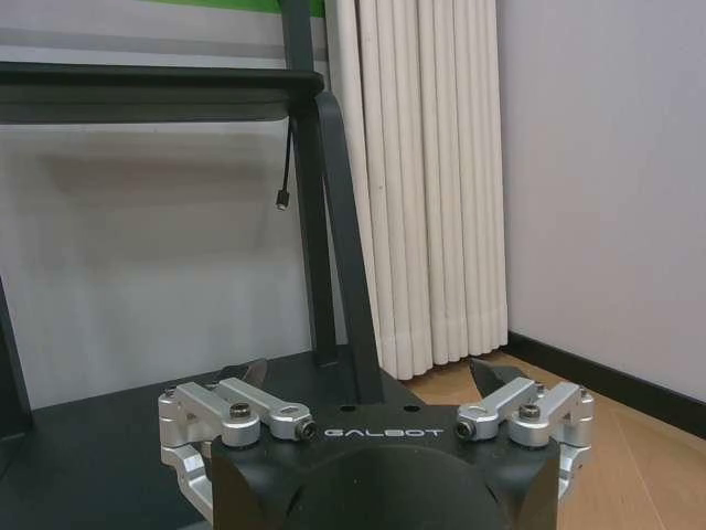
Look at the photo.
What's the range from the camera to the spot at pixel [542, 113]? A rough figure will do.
about 0.86 m

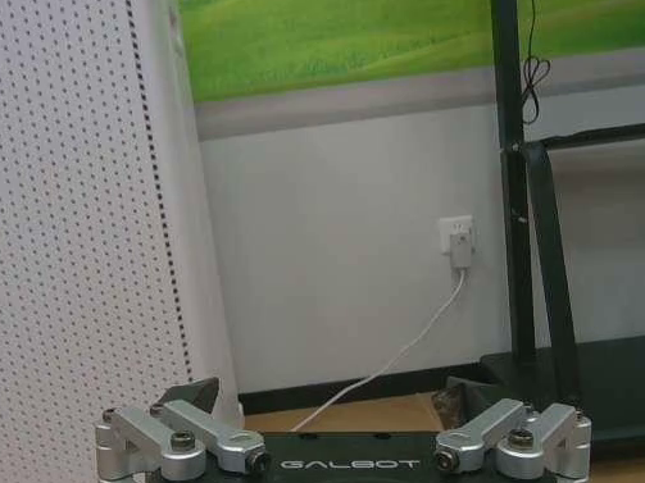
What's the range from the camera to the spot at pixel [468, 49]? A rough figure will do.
about 1.20 m

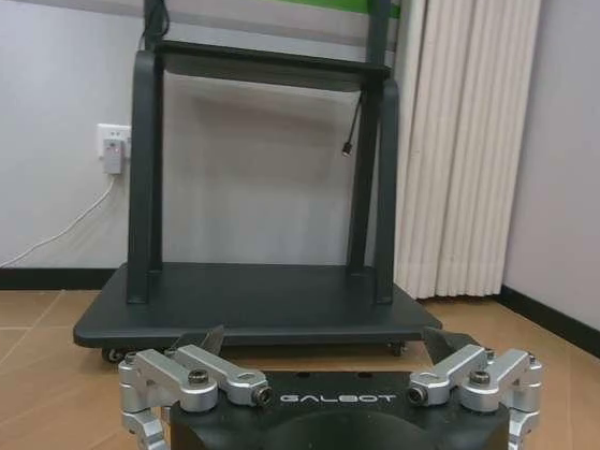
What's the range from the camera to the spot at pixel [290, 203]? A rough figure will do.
about 1.19 m

